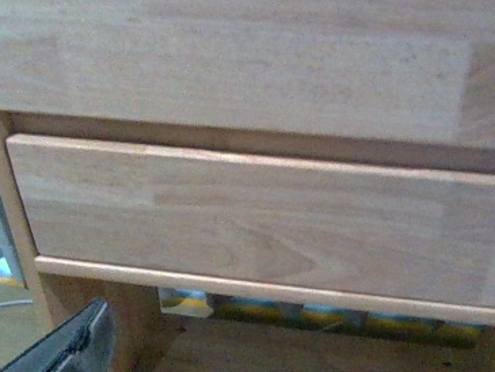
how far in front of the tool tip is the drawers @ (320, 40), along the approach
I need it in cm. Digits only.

31.9

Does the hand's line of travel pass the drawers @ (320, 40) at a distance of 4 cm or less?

Yes.

